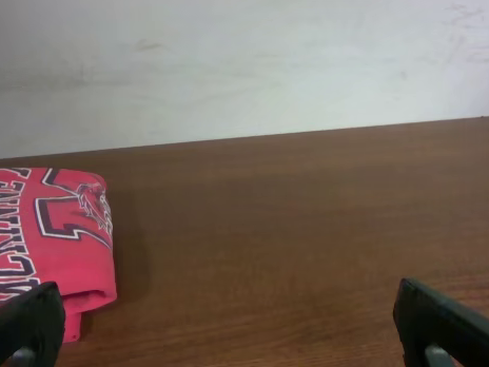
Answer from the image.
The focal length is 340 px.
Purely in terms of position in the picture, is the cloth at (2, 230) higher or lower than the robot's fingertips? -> higher
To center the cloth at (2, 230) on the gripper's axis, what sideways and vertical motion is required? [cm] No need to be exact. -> 19 cm to the left; 9 cm down
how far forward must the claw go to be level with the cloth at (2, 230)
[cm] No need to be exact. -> 16 cm
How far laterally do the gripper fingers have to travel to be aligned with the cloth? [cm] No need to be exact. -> 19 cm to the left
